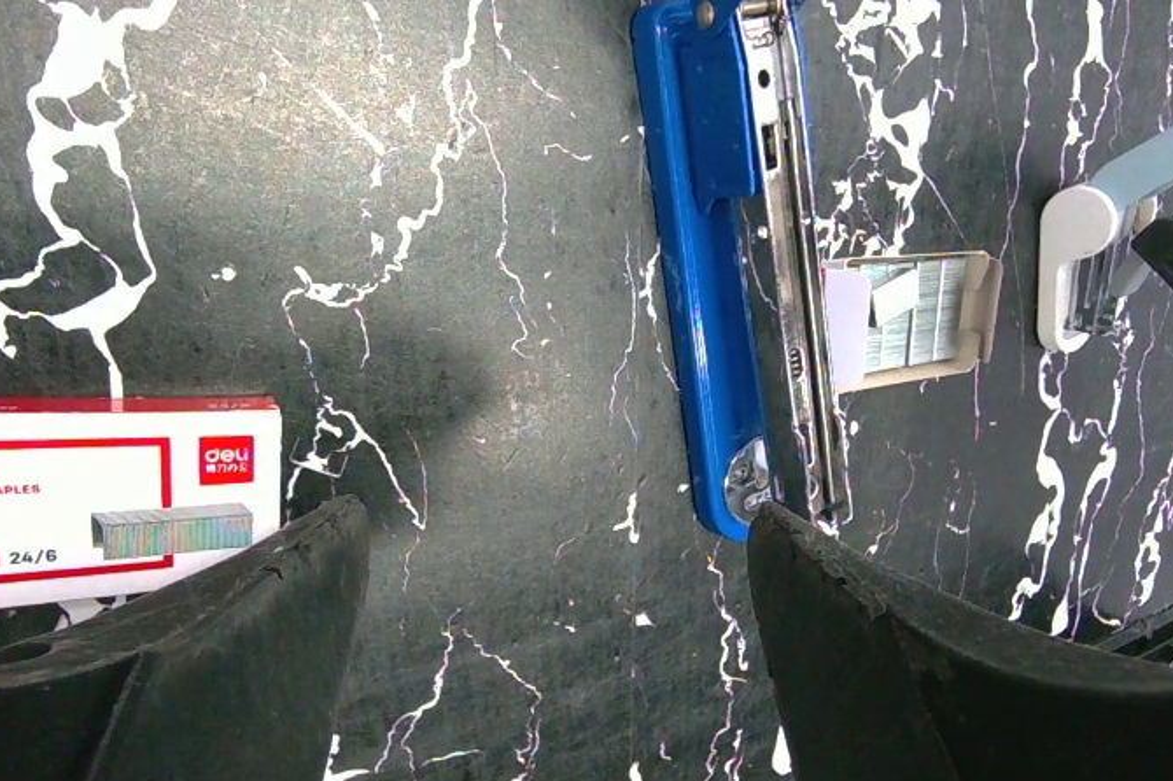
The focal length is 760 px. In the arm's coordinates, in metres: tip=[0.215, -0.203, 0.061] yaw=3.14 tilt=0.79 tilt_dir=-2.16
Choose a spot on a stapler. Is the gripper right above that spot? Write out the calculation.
Stapler: at (718, 53)
Where the gripper would land: (464, 456)
Error right in the picture ≈ 0.054 m
Error up in the picture ≈ 0.095 m
Picture right, in the arm's axes = (cos(yaw), sin(yaw)) = (cos(3.14), sin(3.14)) = (-1.000, 0.002)
Picture up, in the arm's axes = (-sin(yaw), cos(yaw)) = (-0.002, -1.000)
Move = error right × picture right + error up × picture up = 0.054 × (-1.000, 0.002) + 0.095 × (-0.002, -1.000) = (-0.054, -0.095) m
Target = tip + move = (0.215, -0.203) + (-0.054, -0.095) = (0.161, -0.298) m
Length of the move = √((-0.054)² + (-0.095)²) = 0.109 m
Lined up (within 0.02 m)? 0.109 ≥ 0.02, so no
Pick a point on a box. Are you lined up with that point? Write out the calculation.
Box: at (21, 499)
Where the gripper would land: (464, 456)
Error right in the picture ≈ -0.090 m
Error up in the picture ≈ 0.009 m, after correcting for the viewing angle (in raw pixels, the point is below the landing spot)
Picture right, in the arm's axes = (cos(yaw), sin(yaw)) = (cos(3.14), sin(3.14)) = (-1.000, 0.002)
Picture up, in the arm's axes = (-sin(yaw), cos(yaw)) = (-0.002, -1.000)
Move = error right × picture right + error up × picture up = -0.090 × (-1.000, 0.002) + 0.009 × (-0.002, -1.000) = (0.090, -0.009) m
Target = tip + move = (0.215, -0.203) + (0.090, -0.009) = (0.305, -0.212) m
Length of the move = √(0.090² + (-0.009)²) = 0.090 m
Lined up (within 0.02 m)? 0.090 ≥ 0.02, so no
